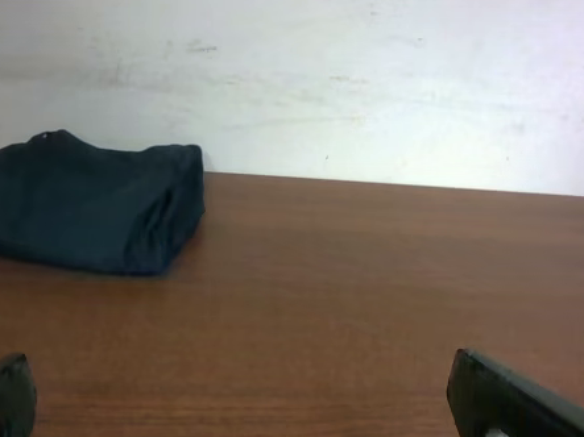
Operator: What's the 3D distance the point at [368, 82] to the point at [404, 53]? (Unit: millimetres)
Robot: 56 mm
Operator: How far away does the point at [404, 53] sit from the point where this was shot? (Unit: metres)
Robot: 0.57 m
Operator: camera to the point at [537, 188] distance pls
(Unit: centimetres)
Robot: 69 cm
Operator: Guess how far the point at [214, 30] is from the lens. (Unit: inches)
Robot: 21 in
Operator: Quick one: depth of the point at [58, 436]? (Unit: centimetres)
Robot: 24 cm
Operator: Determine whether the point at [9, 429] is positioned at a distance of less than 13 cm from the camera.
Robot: Yes
